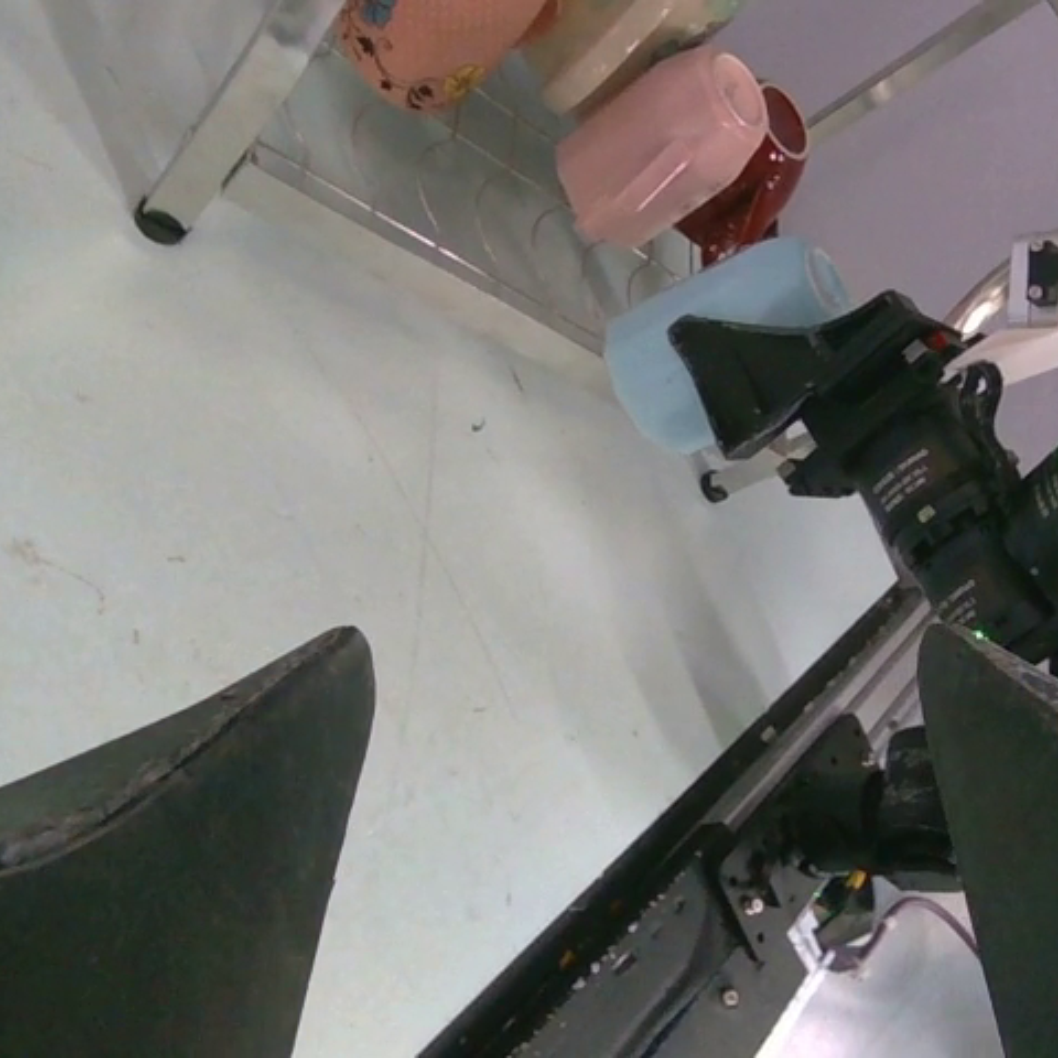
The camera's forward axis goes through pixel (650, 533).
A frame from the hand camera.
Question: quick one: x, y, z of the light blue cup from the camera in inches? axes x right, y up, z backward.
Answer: (2.2, 4.5, -17.3)

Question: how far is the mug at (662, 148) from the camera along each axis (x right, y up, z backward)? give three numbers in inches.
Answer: (0.2, 8.3, -20.5)

